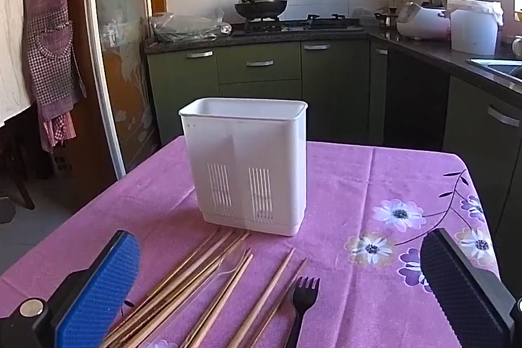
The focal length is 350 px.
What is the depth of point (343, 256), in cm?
37.9
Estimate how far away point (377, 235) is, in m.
0.410
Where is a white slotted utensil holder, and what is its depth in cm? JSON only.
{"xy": [247, 164], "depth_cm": 39.1}
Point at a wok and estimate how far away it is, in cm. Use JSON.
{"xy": [259, 2], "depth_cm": 188.7}
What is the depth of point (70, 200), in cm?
182.6
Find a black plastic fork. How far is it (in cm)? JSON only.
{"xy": [292, 335], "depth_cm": 28.0}
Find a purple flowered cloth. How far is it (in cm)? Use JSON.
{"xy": [391, 331], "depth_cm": 27.5}
